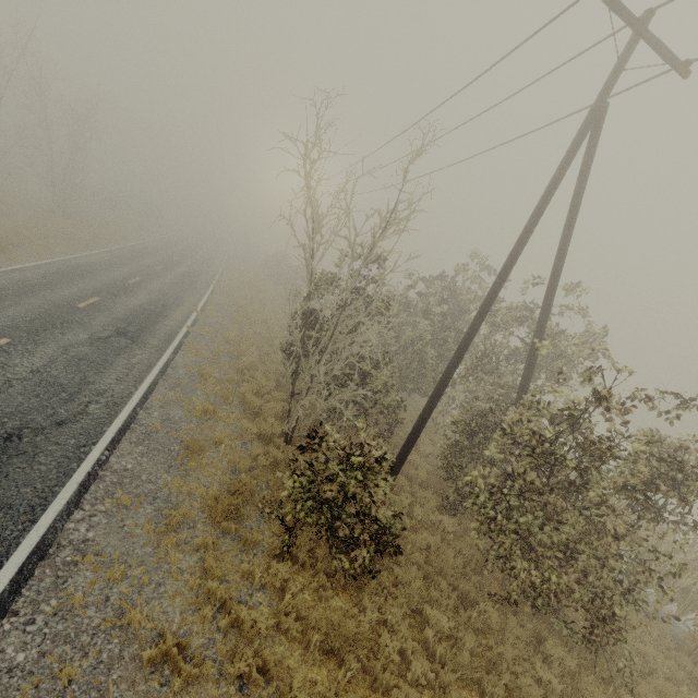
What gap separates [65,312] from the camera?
40.8ft

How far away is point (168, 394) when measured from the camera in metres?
10.3

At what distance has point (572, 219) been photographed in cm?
809

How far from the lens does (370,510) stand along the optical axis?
22.5ft

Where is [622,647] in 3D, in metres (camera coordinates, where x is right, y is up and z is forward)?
(5.86, -6.40, 7.49)

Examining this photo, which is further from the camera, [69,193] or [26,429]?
[69,193]

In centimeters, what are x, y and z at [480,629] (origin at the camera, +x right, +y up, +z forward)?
(264, -564, 701)

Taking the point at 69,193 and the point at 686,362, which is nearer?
the point at 69,193

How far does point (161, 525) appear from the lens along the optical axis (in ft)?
20.9

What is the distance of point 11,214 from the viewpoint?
22766mm

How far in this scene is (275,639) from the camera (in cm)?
536

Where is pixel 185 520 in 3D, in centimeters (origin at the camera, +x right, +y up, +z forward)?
(-310, -326, 663)

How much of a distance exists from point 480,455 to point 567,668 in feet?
14.4

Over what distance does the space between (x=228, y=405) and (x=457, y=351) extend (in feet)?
23.7

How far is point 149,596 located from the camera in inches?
205

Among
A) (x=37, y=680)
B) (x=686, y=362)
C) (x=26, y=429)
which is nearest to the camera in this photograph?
(x=37, y=680)

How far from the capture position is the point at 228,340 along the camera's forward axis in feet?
53.0

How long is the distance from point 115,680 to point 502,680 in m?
5.86

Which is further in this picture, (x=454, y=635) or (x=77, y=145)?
(x=77, y=145)

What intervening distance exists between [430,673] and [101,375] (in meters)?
10.1

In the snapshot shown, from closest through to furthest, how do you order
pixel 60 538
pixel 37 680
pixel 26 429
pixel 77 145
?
pixel 37 680
pixel 60 538
pixel 26 429
pixel 77 145
